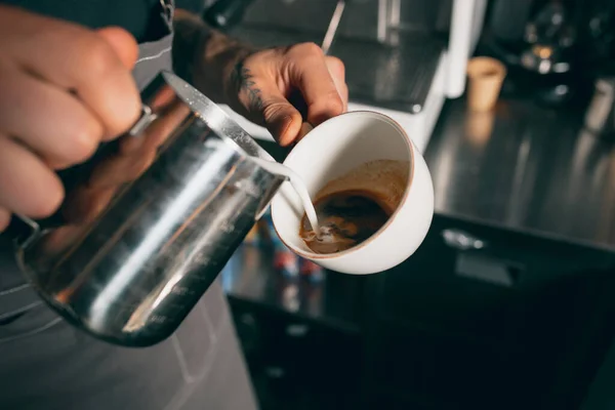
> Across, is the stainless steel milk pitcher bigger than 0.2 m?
no
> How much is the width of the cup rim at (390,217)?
Approximately 0.077 m.
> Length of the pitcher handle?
0.083 m end to end.
